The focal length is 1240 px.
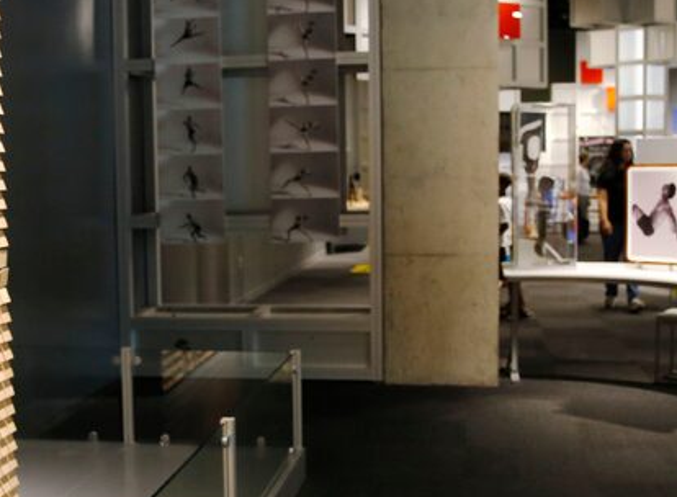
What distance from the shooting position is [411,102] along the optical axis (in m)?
7.91

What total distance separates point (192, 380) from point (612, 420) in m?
2.72

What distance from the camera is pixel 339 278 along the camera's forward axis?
14007 millimetres

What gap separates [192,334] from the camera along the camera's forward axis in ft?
26.8

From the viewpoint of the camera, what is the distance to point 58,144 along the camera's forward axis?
273 inches

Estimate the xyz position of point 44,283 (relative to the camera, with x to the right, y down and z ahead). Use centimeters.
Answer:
(-160, 19, 676)

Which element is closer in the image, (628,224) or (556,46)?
(628,224)

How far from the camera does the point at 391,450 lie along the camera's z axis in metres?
6.15

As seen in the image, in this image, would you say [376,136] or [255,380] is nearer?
[255,380]

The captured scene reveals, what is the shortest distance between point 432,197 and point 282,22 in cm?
148

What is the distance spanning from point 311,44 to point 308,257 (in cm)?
800

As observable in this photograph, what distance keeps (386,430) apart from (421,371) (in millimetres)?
1409

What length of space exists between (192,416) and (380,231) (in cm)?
318

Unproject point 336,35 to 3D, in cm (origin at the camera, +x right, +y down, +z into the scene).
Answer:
(-2, -136, 799)

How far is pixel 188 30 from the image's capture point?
806cm

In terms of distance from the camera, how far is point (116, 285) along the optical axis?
8.07m

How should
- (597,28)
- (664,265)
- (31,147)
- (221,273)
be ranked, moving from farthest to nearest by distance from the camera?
1. (597,28)
2. (221,273)
3. (664,265)
4. (31,147)

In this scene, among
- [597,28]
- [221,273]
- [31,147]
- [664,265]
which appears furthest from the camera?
[597,28]

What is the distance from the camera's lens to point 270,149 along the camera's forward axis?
816 cm

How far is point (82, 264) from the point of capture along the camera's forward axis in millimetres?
7395

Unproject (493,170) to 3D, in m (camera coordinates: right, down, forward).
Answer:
(0.98, -0.49, 7.87)

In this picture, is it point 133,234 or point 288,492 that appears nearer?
point 288,492

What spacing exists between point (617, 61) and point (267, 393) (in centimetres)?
1455
